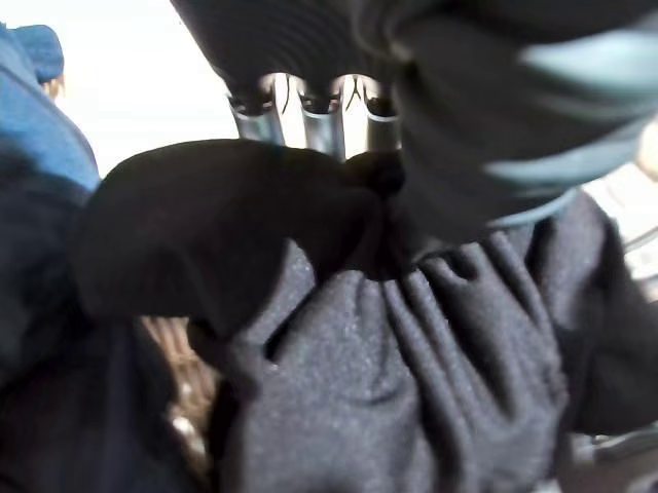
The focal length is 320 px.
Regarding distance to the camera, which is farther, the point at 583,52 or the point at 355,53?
the point at 355,53

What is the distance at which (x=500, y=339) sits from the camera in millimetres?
80

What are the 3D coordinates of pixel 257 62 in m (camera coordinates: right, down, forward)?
(-0.018, -0.047, 0.075)

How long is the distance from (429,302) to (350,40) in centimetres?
6.2

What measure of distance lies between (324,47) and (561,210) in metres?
0.067

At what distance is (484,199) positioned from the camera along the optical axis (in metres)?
0.063

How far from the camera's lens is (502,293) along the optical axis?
0.270 ft

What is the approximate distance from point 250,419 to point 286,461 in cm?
1.1

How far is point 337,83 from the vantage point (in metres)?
0.095

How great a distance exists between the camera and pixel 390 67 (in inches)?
2.83

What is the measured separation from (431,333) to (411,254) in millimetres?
21

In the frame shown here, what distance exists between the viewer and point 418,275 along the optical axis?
84mm

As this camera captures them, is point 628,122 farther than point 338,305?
No

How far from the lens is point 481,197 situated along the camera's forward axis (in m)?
0.064

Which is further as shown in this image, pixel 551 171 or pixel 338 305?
pixel 338 305

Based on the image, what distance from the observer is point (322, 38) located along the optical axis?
6.6cm

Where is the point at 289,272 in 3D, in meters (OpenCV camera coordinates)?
(-0.011, 0.002, 0.077)
